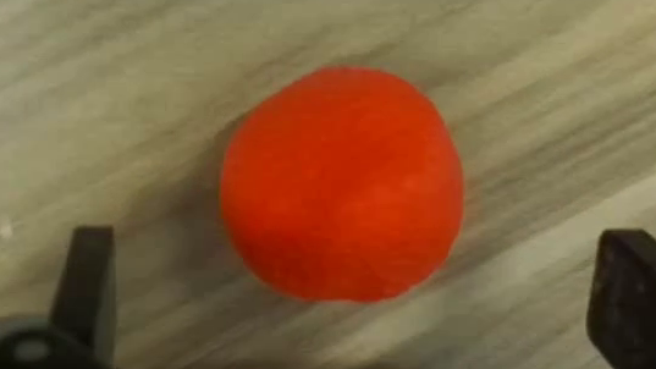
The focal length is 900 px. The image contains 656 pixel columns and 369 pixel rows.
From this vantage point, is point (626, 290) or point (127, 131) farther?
point (127, 131)

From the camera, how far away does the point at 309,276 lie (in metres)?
0.156

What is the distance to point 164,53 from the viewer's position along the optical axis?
0.587ft

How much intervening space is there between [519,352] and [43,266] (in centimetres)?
11.0

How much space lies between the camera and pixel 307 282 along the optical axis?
0.516ft

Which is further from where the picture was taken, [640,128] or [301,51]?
[640,128]

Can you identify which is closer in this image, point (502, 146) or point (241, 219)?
point (241, 219)

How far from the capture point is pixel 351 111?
0.154 m

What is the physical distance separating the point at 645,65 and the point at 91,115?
119 mm

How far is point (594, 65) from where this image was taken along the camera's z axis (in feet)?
0.664

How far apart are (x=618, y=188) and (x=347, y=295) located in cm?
8.1

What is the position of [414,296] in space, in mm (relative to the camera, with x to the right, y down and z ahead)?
(18, 25, 206)

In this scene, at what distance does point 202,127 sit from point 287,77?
21 mm

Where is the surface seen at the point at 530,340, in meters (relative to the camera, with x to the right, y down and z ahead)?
(0.045, 0.035, 0.216)

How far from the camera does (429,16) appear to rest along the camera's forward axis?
0.625 feet

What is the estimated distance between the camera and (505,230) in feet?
0.680

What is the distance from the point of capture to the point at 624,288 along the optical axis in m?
0.159

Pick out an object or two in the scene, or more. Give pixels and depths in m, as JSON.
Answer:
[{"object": "red plushy", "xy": [343, 186], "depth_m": 0.147}]
